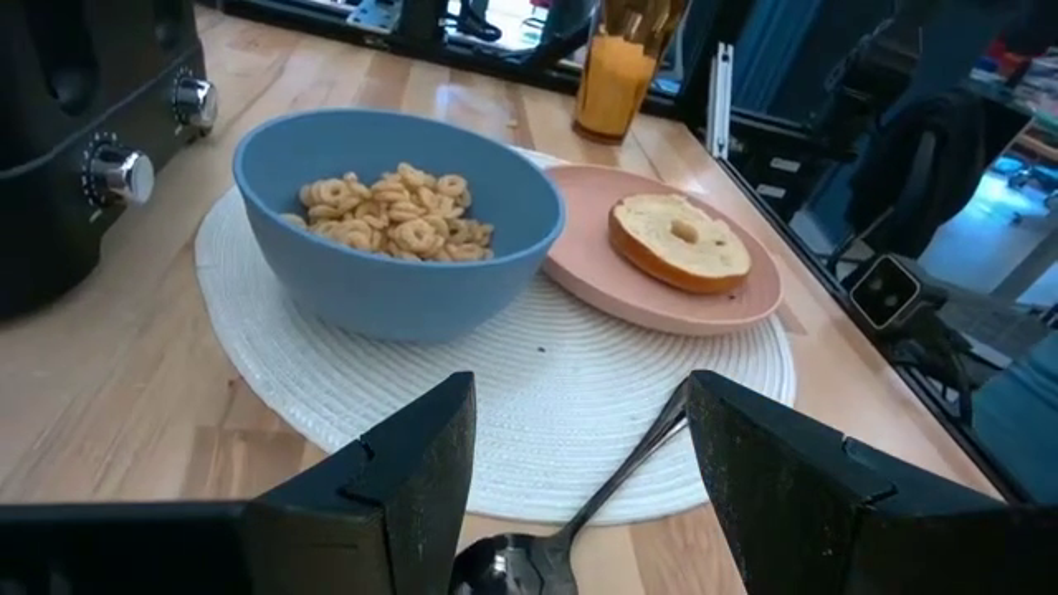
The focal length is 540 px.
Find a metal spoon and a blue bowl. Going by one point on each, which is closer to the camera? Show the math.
Metal spoon: at (513, 562), depth ≈ 18.1 cm
Blue bowl: at (399, 299), depth ≈ 21.6 cm
Comparison: 18.1 < 21.6
Closer: metal spoon
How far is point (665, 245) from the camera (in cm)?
36.5
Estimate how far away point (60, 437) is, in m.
0.191
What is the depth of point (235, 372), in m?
0.231
